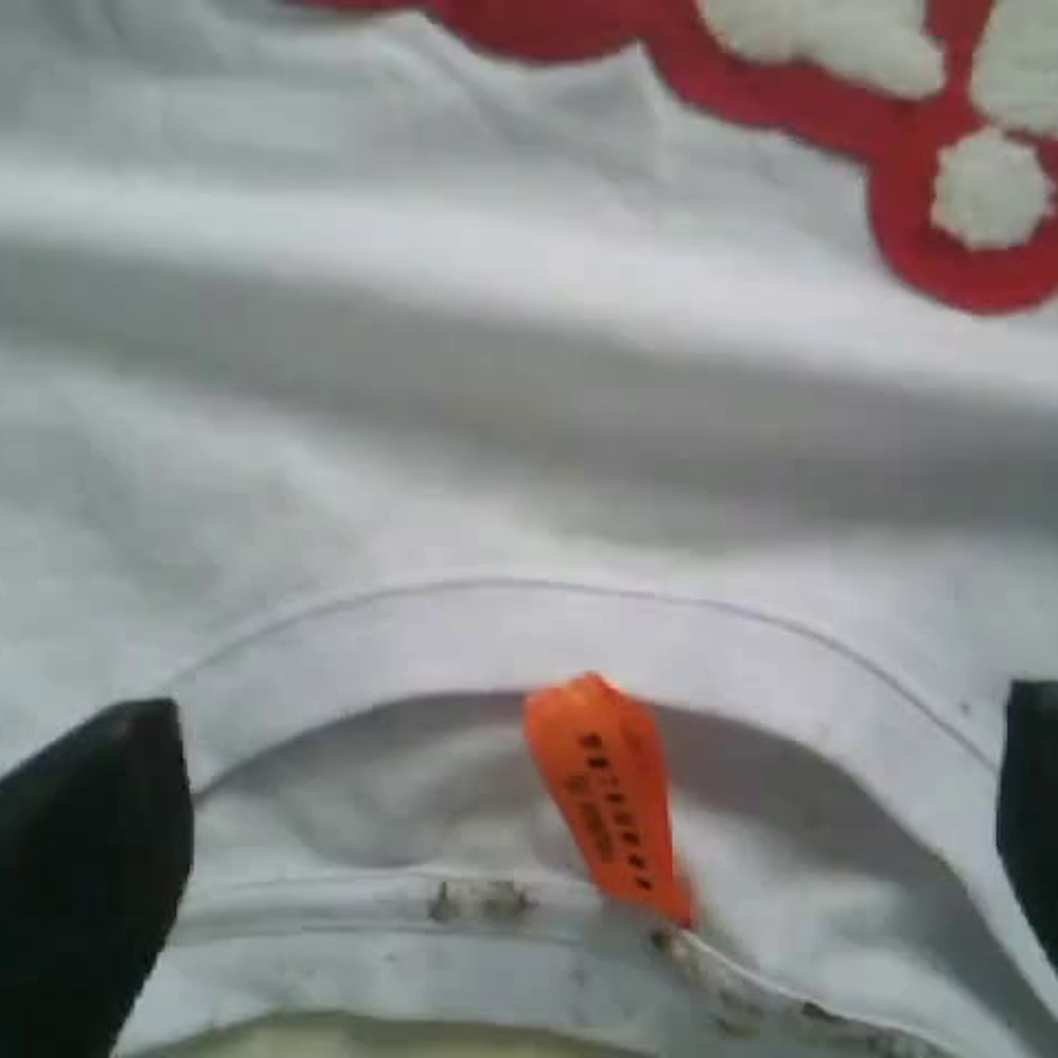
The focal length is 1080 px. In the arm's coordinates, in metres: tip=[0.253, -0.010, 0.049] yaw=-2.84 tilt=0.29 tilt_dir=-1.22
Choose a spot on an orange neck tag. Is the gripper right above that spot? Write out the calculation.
Orange neck tag: pixel (607, 796)
Going straight down, the gripper lands at: (595, 638)
Error right in the picture ≈ 0.002 m
Error up in the picture ≈ -0.027 m
Picture right, in the arm's axes = (cos(yaw), sin(yaw)) = (cos(-2.84), sin(-2.84)) = (-0.955, -0.297)
Picture up, in the arm's axes = (-sin(yaw), cos(yaw)) = (0.297, -0.955)
Move = error right × picture right + error up × picture up = 0.002 × (-0.955, -0.297) + (-0.027) × (0.297, -0.955) = (-0.010, 0.025) m
Target = tip + move = (0.253, -0.010) + (-0.010, 0.025) = (0.243, 0.015) m
Length of the move = √((-0.010)² + 0.025²) = 0.027 m
Lined up (within 0.02 m)? 0.027 ≥ 0.02, so no
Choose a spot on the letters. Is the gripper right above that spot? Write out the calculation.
Letters: pixel (981, 113)
Going straight down, the gripper lands at: (595, 638)
Error right in the picture ≈ 0.064 m
Error up in the picture ≈ 0.088 m
Picture right, in the arm's axes = (cos(yaw), sin(yaw)) = (cos(-2.84), sin(-2.84)) = (-0.955, -0.297)
Picture up, in the arm's axes = (-sin(yaw), cos(yaw)) = (0.297, -0.955)
Move = error right × picture right + error up × picture up = 0.064 × (-0.955, -0.297) + 0.088 × (0.297, -0.955) = (-0.035, -0.103) m
Target = tip + move = (0.253, -0.010) + (-0.035, -0.103) = (0.218, -0.113) m
Length of the move = √((-0.035)² + (-0.103)²) = 0.109 m
Lined up (within 0.02 m)? 0.109 ≥ 0.02, so no
